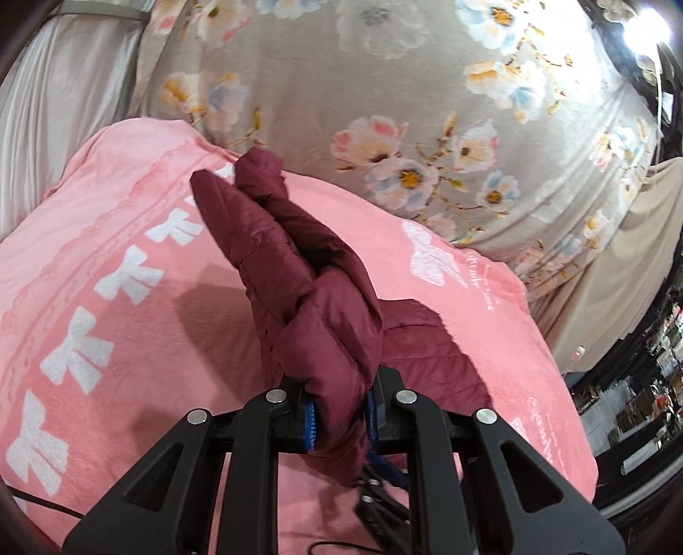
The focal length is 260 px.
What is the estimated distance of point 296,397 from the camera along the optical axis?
0.076 metres

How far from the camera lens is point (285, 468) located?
21.5cm

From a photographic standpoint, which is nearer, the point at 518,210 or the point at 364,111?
the point at 364,111

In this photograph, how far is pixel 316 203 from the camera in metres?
0.665

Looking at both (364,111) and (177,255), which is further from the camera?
(364,111)

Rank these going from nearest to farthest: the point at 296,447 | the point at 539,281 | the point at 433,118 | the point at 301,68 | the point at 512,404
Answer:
the point at 296,447 → the point at 512,404 → the point at 301,68 → the point at 433,118 → the point at 539,281

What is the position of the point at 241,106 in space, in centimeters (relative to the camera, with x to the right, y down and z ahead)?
(-26.6, -45.7, 56.3)

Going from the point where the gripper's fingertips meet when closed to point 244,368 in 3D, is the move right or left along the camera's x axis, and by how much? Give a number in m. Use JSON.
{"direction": "left", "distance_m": 0.117}

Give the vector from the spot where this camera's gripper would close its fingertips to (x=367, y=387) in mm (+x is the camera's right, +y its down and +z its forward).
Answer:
(9, 4, -44)

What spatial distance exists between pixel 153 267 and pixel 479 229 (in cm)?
94.4

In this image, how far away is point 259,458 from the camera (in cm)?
4.9

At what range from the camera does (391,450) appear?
0.211 feet

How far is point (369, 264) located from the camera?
594 mm

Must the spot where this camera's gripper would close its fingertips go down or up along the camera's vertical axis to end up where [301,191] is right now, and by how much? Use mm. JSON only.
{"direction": "up", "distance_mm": 265}

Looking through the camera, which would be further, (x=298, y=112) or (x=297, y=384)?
(x=298, y=112)

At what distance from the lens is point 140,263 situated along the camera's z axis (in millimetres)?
322

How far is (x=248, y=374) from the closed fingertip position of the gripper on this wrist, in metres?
0.210

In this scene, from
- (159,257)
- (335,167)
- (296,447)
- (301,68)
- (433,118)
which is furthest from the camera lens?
(335,167)

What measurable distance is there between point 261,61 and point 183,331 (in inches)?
24.74

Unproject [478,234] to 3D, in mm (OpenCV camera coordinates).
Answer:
(493, -153, 846)

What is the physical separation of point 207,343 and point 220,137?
62.5 cm

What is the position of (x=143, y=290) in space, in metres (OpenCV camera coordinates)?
(-0.279, 0.018, 0.296)

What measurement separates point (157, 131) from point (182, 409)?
679 mm

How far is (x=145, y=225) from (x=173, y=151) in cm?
25.7

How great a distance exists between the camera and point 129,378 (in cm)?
20.5

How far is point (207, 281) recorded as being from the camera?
0.366 metres

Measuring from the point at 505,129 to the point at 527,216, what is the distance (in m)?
0.337
